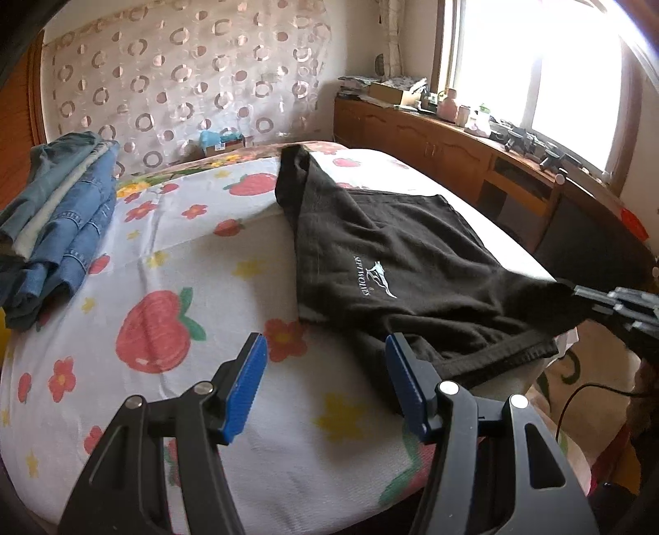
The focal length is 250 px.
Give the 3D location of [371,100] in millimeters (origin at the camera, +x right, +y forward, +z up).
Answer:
(328, 1563, 1299)

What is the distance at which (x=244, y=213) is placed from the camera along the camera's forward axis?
10.97 inches

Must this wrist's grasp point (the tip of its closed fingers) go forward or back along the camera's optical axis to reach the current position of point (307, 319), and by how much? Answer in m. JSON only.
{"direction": "forward", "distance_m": 0.039}

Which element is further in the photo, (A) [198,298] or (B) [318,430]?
(A) [198,298]

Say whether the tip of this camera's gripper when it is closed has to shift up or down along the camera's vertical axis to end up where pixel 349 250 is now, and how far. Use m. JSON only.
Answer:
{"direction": "up", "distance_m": 0.053}

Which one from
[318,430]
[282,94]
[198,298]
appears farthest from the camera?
[282,94]

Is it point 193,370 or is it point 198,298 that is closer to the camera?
point 193,370

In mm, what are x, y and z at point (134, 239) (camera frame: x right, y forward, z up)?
(-232, 238, 41)

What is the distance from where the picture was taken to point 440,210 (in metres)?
0.302

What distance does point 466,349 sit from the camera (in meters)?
0.140

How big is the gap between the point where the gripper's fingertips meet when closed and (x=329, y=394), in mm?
39

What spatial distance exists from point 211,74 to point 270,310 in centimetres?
203.1

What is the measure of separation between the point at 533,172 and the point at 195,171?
1.609 metres

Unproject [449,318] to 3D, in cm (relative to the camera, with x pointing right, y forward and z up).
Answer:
(8.4, 16.0, -3.2)

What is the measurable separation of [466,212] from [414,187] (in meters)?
0.090

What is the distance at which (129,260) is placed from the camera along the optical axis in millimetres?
212

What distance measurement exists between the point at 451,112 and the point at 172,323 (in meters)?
1.804

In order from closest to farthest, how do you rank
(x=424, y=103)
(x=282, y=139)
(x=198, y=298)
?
(x=198, y=298) < (x=424, y=103) < (x=282, y=139)

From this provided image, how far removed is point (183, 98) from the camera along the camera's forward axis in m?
1.305

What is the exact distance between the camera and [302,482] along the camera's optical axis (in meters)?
0.099

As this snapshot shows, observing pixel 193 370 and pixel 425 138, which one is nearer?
pixel 193 370

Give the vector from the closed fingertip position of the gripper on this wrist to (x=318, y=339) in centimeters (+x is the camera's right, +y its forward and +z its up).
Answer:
(-0.6, 3.8, -1.0)

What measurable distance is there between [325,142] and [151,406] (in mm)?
1607

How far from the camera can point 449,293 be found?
0.589 ft

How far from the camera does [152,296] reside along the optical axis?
182 millimetres

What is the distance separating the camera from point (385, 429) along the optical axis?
0.405ft

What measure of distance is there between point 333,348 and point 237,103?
207.8 cm
